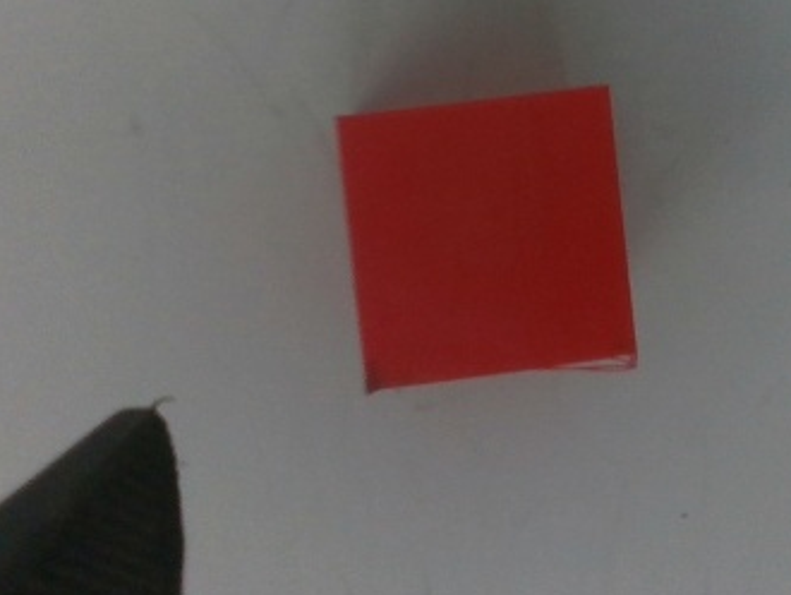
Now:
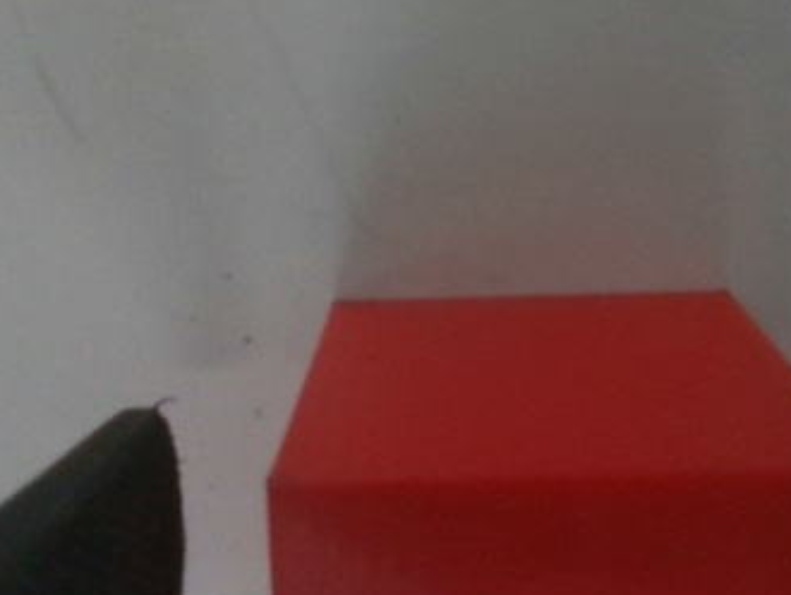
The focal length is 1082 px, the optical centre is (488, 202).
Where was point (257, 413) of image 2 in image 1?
out of view
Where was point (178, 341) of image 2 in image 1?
out of view
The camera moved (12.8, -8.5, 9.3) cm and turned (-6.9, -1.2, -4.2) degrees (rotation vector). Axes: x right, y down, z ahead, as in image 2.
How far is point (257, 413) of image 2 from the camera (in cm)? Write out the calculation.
In image 1: out of view, so can't triangulate
Estimated depth ≈ 14.0 cm
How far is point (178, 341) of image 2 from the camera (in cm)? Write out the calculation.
In image 1: out of view, so can't triangulate
Estimated depth ≈ 13.8 cm
